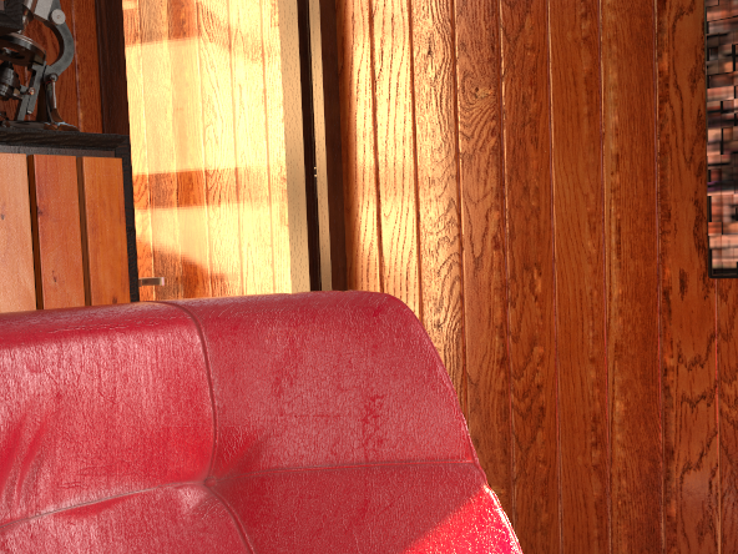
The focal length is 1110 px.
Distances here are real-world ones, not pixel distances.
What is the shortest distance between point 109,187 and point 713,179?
1.14 meters

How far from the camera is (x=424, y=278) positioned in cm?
265

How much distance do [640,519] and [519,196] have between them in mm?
746

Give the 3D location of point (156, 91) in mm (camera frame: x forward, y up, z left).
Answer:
(3003, 499, 576)

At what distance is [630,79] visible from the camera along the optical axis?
2.32 meters

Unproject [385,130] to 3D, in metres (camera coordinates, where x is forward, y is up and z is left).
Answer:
(2.71, 0.35, -0.04)

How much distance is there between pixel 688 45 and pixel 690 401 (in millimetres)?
707

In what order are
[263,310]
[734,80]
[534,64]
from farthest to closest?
[534,64] → [734,80] → [263,310]

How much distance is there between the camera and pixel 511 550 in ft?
3.16

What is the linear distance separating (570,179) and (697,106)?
303 millimetres

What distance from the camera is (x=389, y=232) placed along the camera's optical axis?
2710mm

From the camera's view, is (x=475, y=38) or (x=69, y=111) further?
(x=475, y=38)

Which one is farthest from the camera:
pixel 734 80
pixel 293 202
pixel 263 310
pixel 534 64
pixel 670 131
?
pixel 293 202

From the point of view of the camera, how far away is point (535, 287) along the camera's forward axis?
2.47 m

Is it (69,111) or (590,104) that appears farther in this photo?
(590,104)

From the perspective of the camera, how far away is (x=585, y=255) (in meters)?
2.40

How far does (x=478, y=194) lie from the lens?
2.55 meters

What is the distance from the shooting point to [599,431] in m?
2.39

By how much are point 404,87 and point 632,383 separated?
2.89 feet

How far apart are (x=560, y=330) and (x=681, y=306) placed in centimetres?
28

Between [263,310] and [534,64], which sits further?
[534,64]

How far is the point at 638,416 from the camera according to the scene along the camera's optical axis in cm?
233

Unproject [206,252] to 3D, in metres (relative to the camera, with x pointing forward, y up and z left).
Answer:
(2.95, 0.06, 0.44)
